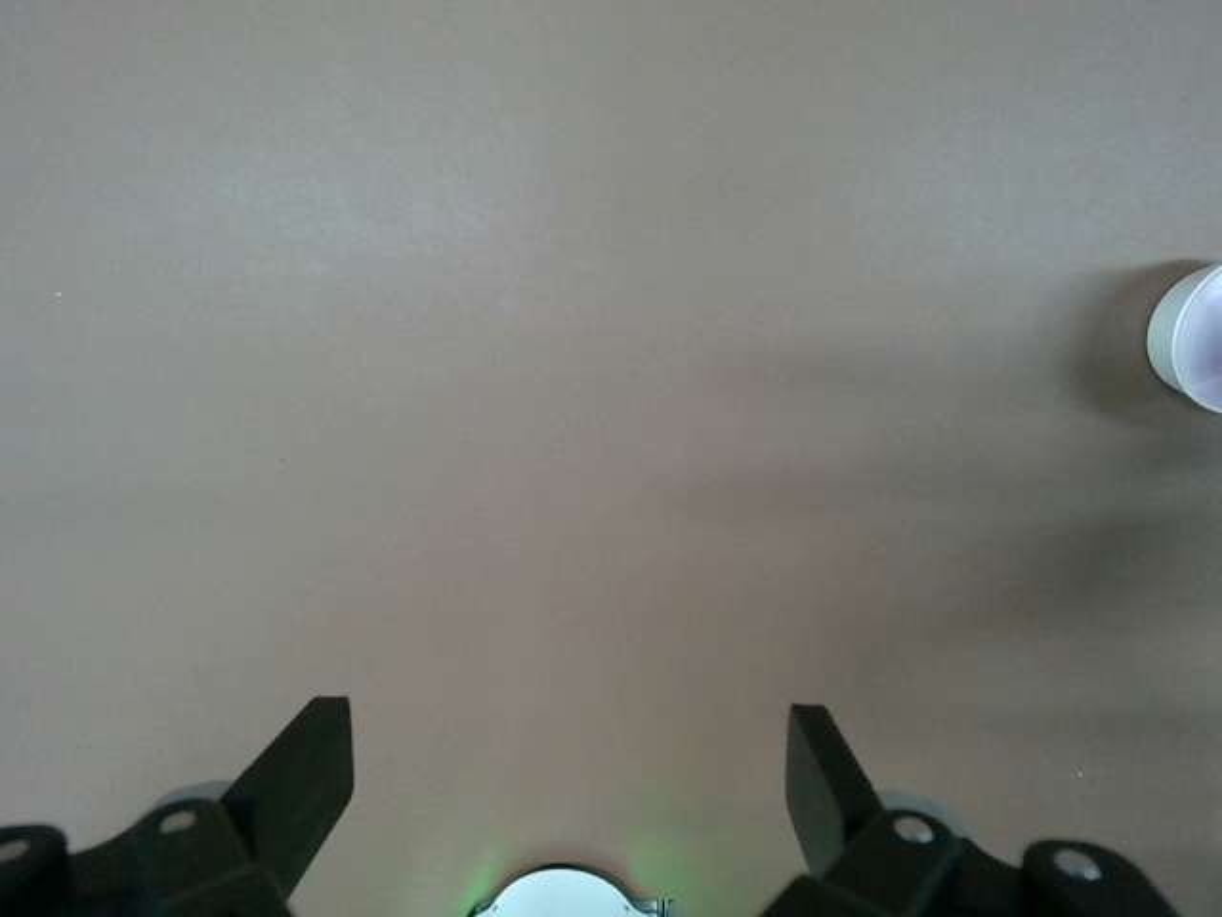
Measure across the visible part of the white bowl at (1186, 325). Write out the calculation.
Real span ≈ 8.8 cm
Edge pixels: (1184, 277), (1184, 394)
Apparent span = 394 - 277 = 117 px
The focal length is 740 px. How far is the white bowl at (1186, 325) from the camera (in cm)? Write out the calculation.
Distance = focal length × real span / apparent span = 740 × 8.8 / 117 = 55.7 cm
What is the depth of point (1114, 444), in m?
0.597
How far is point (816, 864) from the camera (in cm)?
12.8
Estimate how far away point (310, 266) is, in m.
0.565
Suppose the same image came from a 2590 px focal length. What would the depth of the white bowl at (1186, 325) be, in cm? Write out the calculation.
Distance = focal length × real span / apparent span = 2590 × 8.8 / 117 = 194.8 cm
